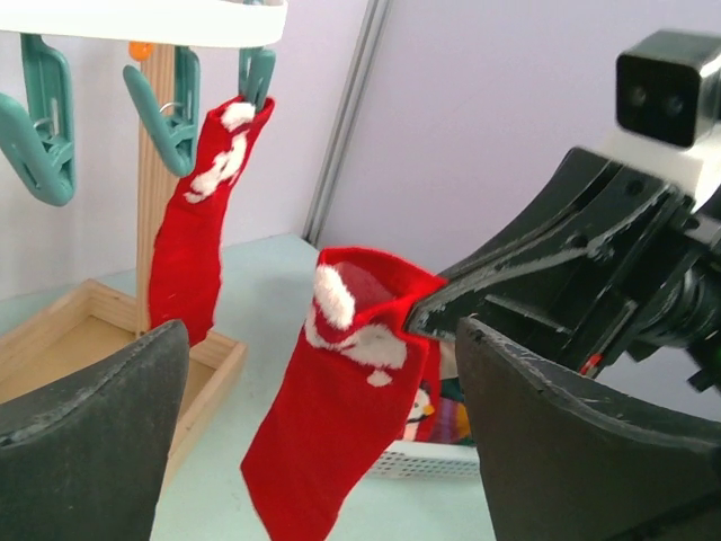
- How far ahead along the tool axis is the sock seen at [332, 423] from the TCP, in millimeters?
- 16 millimeters
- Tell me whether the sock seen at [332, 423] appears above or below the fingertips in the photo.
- below
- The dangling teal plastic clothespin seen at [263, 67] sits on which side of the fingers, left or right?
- left
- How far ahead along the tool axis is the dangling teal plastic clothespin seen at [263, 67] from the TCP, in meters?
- 0.189 meters
